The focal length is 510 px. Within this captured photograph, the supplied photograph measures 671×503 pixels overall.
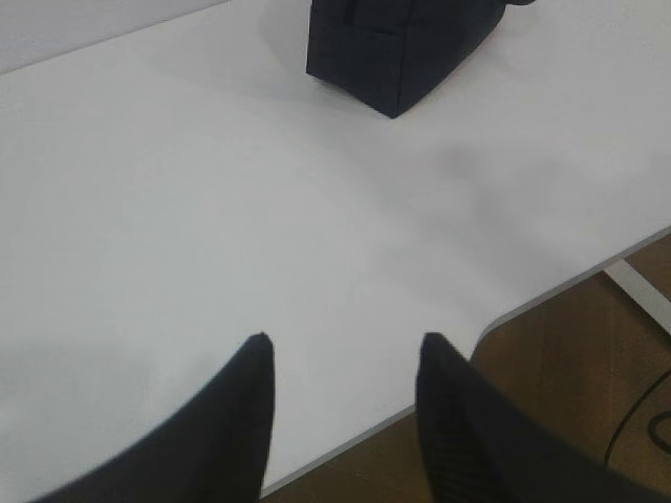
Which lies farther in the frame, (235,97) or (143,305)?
(235,97)

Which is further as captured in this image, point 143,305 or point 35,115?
point 35,115

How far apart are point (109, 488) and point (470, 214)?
36.7cm

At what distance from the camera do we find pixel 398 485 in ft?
2.743

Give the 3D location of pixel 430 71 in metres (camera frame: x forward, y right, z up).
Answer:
(0.456, 0.084, 0.144)

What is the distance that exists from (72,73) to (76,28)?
0.200 ft

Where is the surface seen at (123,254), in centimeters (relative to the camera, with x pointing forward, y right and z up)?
(41.3, -16.9, -1.5)

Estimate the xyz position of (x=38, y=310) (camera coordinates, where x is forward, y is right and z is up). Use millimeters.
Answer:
(385, -220, -56)

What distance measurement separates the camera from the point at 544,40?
21.22 inches

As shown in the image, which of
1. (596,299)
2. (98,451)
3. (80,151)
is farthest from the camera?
(596,299)

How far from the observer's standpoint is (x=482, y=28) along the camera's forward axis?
476 millimetres

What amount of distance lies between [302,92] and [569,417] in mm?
725

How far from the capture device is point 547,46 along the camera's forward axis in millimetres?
532

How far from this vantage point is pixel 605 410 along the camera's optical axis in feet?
2.920

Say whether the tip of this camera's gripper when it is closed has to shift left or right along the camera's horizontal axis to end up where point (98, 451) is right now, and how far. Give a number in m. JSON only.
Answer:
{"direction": "left", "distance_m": 0.146}

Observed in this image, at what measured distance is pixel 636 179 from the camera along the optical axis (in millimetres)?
409

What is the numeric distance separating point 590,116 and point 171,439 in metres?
0.476

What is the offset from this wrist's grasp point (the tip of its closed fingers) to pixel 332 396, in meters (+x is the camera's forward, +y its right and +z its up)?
(0.201, -0.004, -0.065)

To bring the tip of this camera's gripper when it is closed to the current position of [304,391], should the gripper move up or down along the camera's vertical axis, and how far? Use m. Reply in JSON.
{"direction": "down", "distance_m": 0.063}

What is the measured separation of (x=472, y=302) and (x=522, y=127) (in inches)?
7.53

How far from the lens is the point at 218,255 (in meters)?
0.402

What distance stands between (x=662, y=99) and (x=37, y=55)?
660mm

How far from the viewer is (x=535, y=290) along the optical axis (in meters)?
0.354

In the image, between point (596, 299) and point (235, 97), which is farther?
point (596, 299)

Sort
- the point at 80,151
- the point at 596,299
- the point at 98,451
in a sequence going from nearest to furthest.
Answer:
the point at 98,451 → the point at 80,151 → the point at 596,299

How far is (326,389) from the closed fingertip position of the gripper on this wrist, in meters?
0.214

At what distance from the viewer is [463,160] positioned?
17.34 inches
